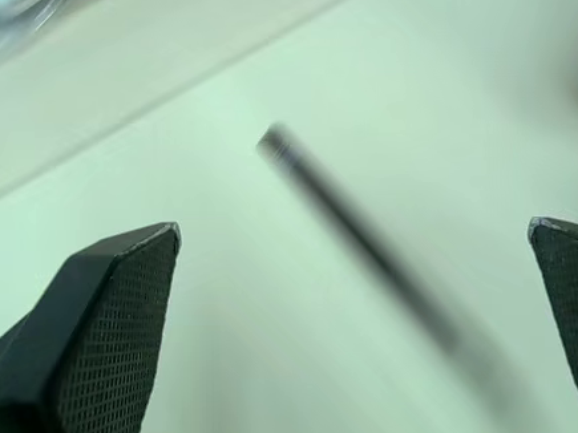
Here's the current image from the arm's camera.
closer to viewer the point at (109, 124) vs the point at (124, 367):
point at (124, 367)
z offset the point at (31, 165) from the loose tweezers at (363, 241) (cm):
7.9
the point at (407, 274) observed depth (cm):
17.1
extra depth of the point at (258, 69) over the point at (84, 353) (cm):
18.7
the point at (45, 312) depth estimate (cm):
6.6
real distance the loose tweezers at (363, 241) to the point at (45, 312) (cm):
13.0
